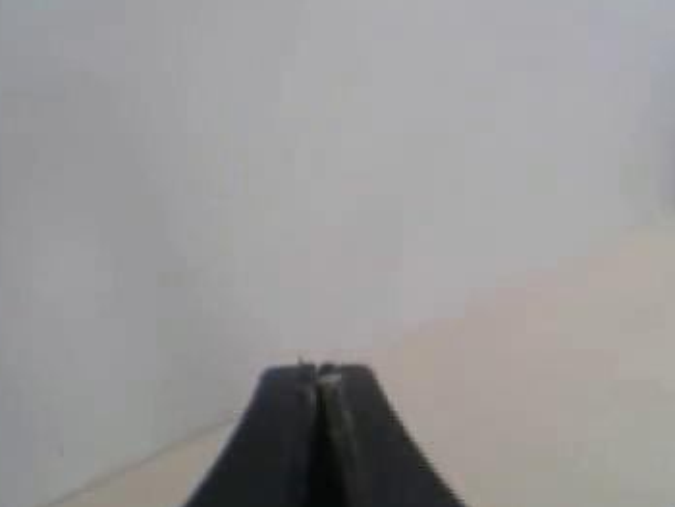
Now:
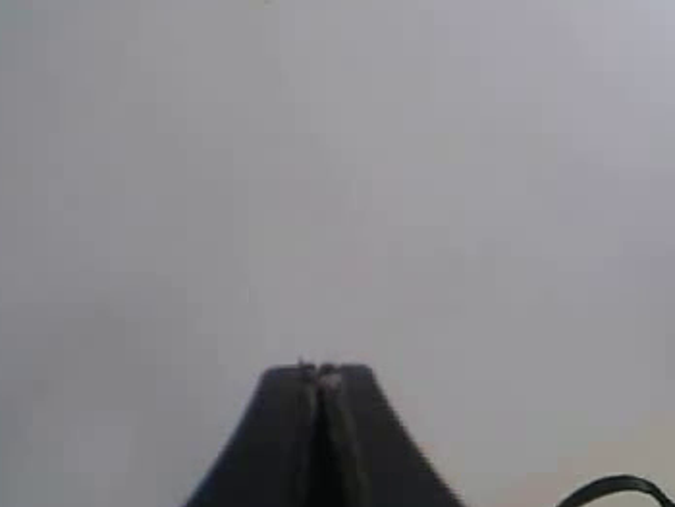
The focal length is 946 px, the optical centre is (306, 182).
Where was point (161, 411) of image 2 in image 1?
[122, 241]
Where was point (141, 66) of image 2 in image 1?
out of view
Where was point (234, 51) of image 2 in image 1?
out of view
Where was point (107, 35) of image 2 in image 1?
out of view
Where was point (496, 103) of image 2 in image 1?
out of view
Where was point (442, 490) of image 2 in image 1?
on the gripper
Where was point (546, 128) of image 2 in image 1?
out of view
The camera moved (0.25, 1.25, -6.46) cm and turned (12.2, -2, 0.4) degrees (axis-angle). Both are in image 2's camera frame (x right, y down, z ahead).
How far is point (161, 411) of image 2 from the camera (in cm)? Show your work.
Same point in image 1: (122, 241)
Lens distortion: small
With the camera's turn undone = (122, 241) rotated by (-12.2, 2, -0.4) degrees = (151, 449)
Parallax in y = 449 - 411 = 38 px
Pixels from centre = 449 - 182 = 267 px
Depth = (focal length · move down - pixels from centre · move ahead) / parallax = (946 · 1.25 - 267 · (-6.46)) / 38 = (1182.5 - (-1724.82)) / 38 = 2907.32 / 38 = 76.5 cm
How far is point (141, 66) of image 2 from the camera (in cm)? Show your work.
Same point in image 1: out of view, so can't triangulate
Estimated depth ≈ 69.6 cm
